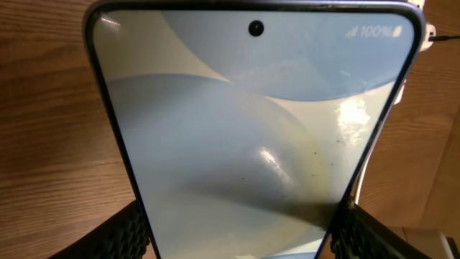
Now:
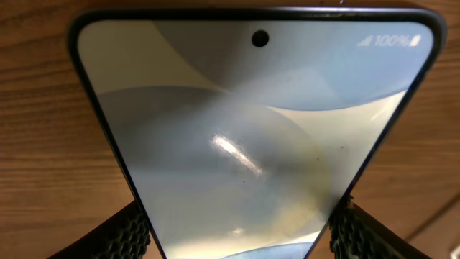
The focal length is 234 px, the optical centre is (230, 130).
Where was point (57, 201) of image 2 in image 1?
out of view
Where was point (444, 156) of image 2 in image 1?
hidden
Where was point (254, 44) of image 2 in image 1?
moved
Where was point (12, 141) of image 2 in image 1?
out of view
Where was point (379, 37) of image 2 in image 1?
moved
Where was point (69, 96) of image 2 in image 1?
[12, 125]
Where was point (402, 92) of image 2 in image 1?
moved
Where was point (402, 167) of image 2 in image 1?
hidden
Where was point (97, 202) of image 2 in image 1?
[34, 217]
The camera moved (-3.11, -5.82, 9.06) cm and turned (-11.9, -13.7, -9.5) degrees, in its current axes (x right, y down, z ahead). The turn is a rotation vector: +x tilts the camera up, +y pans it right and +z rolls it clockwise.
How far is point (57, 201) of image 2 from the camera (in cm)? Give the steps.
Same point in image 1: out of view, so can't triangulate
Depth by eye ≈ 19.5 cm
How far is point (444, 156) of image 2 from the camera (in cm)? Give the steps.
Same point in image 1: hidden, so can't triangulate
Depth by eye ≈ 27.9 cm
